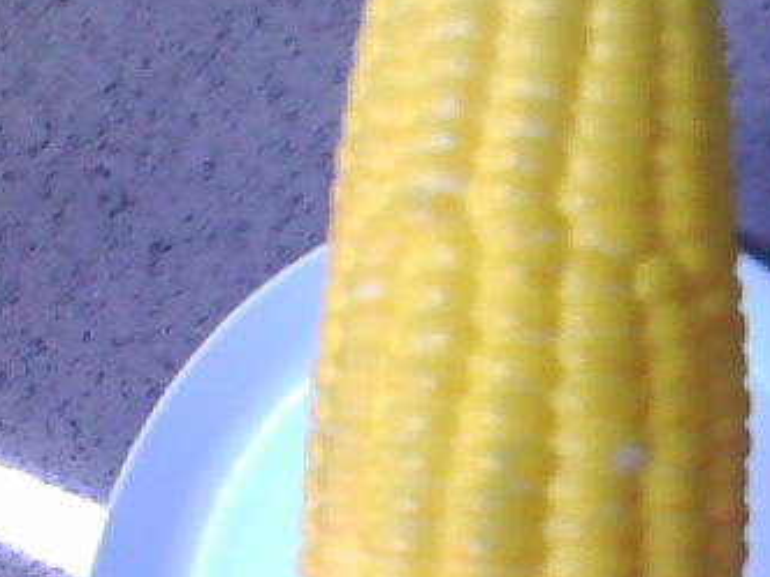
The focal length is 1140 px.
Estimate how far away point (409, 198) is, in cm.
9.9
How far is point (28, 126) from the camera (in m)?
0.318
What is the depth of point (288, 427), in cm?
25.2
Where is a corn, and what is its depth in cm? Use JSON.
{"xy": [522, 561], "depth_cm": 8.9}
